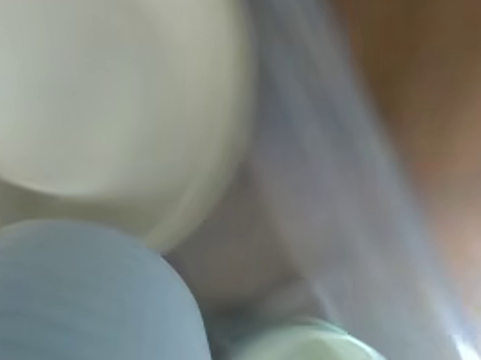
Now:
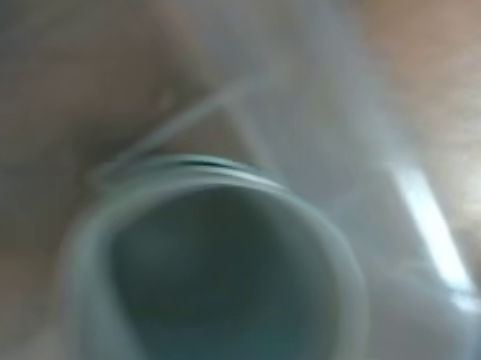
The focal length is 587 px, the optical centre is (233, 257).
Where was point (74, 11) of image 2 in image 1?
[221, 218]
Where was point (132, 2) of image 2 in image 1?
[260, 215]
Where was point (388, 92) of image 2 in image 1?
[431, 291]
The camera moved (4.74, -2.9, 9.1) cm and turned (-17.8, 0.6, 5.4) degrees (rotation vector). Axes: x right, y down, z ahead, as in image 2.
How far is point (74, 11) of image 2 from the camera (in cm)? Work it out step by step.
In image 1: (221, 218)
Lens distortion: small
Corrected for the turn = (221, 218) rotated by (17.8, -0.6, -5.4) degrees = (201, 27)
Parallax in x = 201 − 74 = 127 px
Pixels from centre = 201 − 233 = -32 px
Depth = (focal length × move right − pixels from centre × move ahead) ÷ parallax = (587 × 4.74 − (-32) × 9.1) ÷ 127 = (2782.38 − (-291.2)) ÷ 127 = 3073.58 ÷ 127 = 24.2 cm
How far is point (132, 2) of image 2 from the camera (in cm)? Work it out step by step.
In image 1: (260, 215)
Lens distortion: small
Corrected for the turn = (260, 215) rotated by (17.8, -0.6, -5.4) degrees = (242, 19)
Parallax in x = 242 − 132 = 110 px
Pixels from centre = 242 − 233 = 9 px
Depth = (focal length × move right − pixels from centre × move ahead) ÷ parallax = (587 × 4.74 − 9 × 9.1) ÷ 110 = (2782.38 − 81.9) ÷ 110 = 2700.48 ÷ 110 = 24.5 cm
